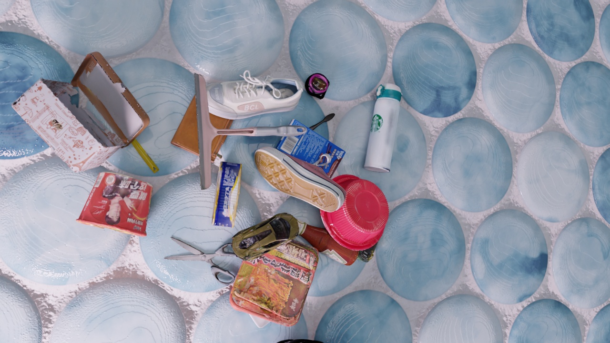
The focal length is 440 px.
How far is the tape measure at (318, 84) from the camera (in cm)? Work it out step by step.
Edges: (321, 74), (311, 95)
Actual size ~ 6.0 cm
Apparent size = sqrt((321 - 311)**2 + (95 - 74)**2) = 23 px
Distance from the camera = focal length * actual size / apparent size = 440 * 6.0 / 23 = 114.8 cm
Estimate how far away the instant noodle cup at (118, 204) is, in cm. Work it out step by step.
Edges: (76, 219), (146, 235)
Actual size ~ 14.7 cm
Apparent size = sqrt((146 - 76)**2 + (235 - 219)**2) = 72 px
Distance from the camera = focal length * actual size / apparent size = 440 * 14.7 / 72 = 89.8 cm
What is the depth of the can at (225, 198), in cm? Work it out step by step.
Edges: (231, 162), (223, 226)
Actual size ~ 14.6 cm
Apparent size = sqrt((231 - 223)**2 + (226 - 162)**2) = 64 px
Distance from the camera = focal length * actual size / apparent size = 440 * 14.6 / 64 = 100.4 cm
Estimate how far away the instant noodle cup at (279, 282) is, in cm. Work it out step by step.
Edges: (294, 240), (267, 320)
Actual size ~ 19.4 cm
Apparent size = sqrt((294 - 267)**2 + (320 - 240)**2) = 84 px
Distance from the camera = focal length * actual size / apparent size = 440 * 19.4 / 84 = 101.6 cm
